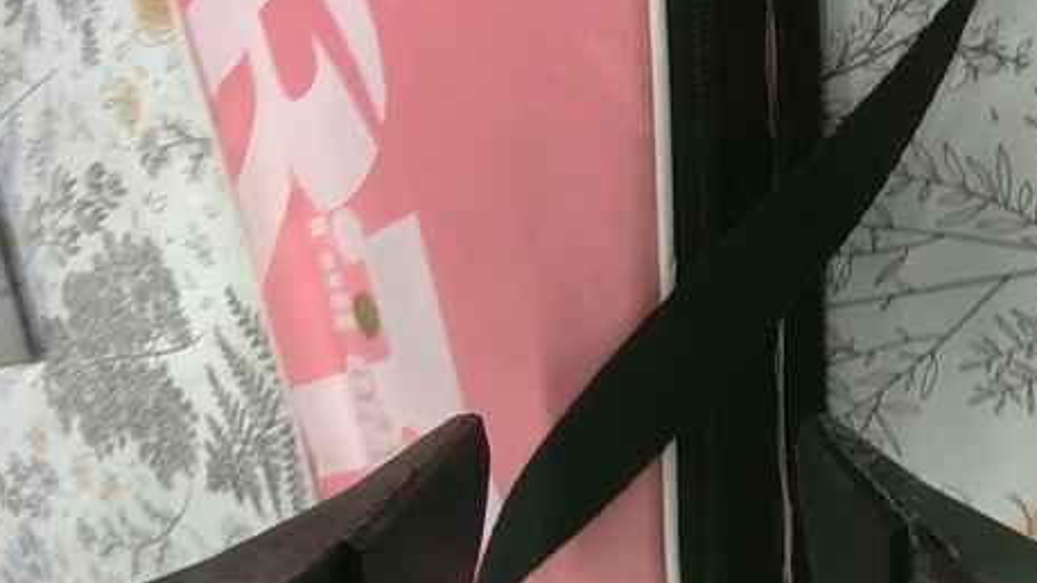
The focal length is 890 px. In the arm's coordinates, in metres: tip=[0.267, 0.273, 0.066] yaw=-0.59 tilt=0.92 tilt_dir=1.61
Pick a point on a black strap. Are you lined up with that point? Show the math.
Black strap: pixel (665, 376)
Spot straight below the gripper: (684, 424)
Offset right in the picture ≈ -0.002 m
Offset up in the picture ≈ 0.010 m
Picture right, in the arm's axes = (cos(yaw), sin(yaw)) = (cos(-0.59), sin(-0.59)) = (0.831, -0.556)
Picture up, in the arm's axes = (-sin(yaw), cos(yaw)) = (0.556, 0.831)
Move = offset right × picture right + offset up × picture up = -0.002 × (0.831, -0.556) + 0.010 × (0.556, 0.831) = (0.004, 0.009) m
Target = tip + move = (0.267, 0.273) + (0.004, 0.009) = (0.271, 0.282) m
Length of the move = √(0.004² + 0.009²) = 0.010 m
Lined up (within 0.02 m)? 0.010 < 0.02, so yes
